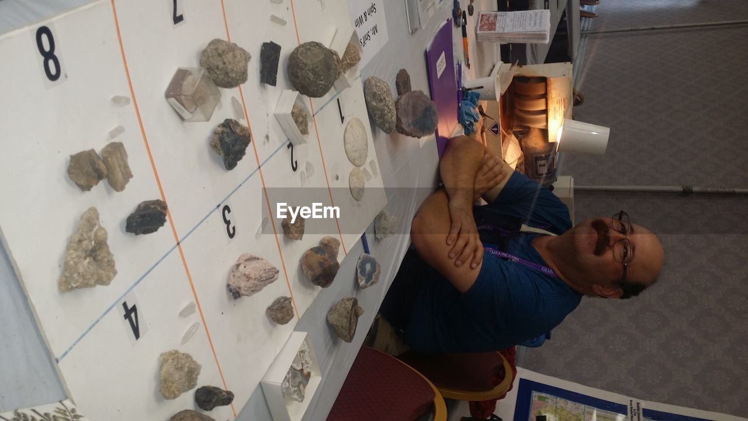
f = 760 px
The estimated length of the purple folder is 0.3 metres.
